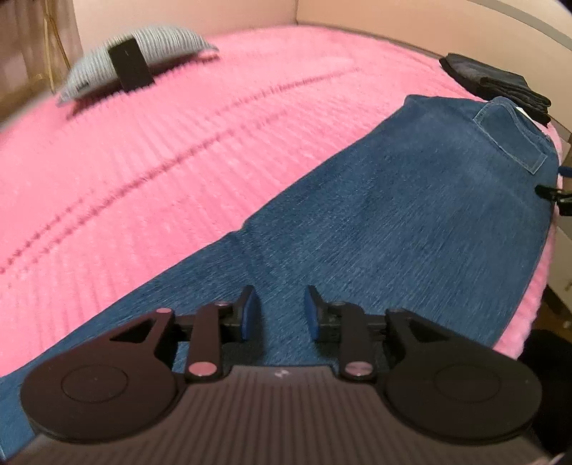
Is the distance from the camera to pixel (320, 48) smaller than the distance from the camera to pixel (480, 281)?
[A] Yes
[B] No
B
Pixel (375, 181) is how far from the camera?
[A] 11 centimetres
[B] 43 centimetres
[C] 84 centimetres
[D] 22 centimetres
D
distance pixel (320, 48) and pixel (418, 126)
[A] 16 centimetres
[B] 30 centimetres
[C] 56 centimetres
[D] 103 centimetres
C
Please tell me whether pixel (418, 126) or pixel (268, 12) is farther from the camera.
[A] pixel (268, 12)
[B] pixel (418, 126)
A
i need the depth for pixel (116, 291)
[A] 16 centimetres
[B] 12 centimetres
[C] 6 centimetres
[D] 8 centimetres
A
